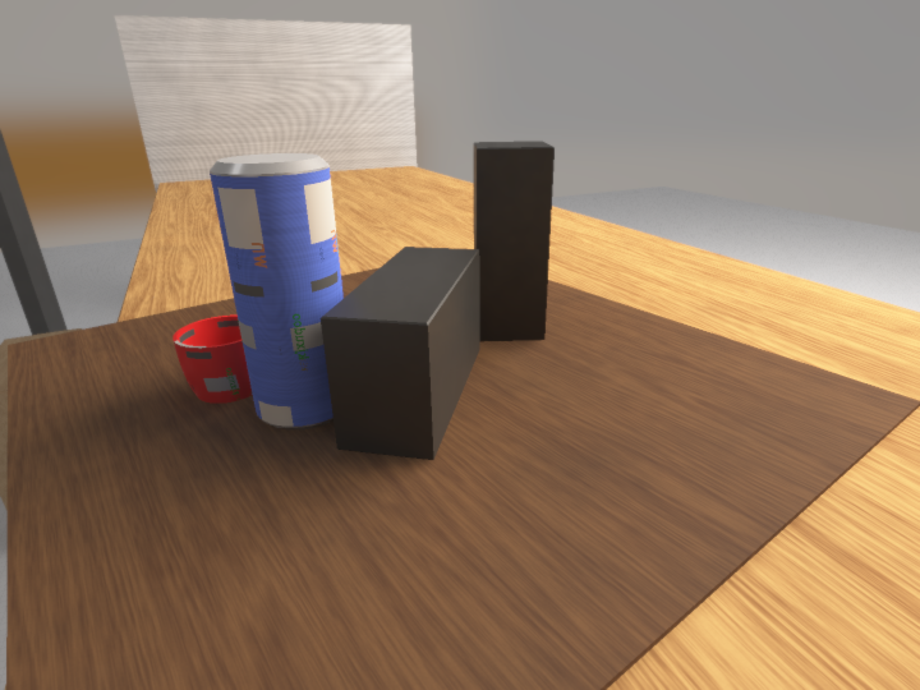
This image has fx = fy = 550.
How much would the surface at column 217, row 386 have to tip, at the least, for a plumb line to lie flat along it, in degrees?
11
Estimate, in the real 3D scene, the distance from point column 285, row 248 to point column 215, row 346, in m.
0.086
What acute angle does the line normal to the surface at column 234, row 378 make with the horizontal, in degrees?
8
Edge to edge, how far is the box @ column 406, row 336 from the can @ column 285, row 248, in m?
0.007
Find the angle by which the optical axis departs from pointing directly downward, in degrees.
66
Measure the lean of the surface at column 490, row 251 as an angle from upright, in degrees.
0
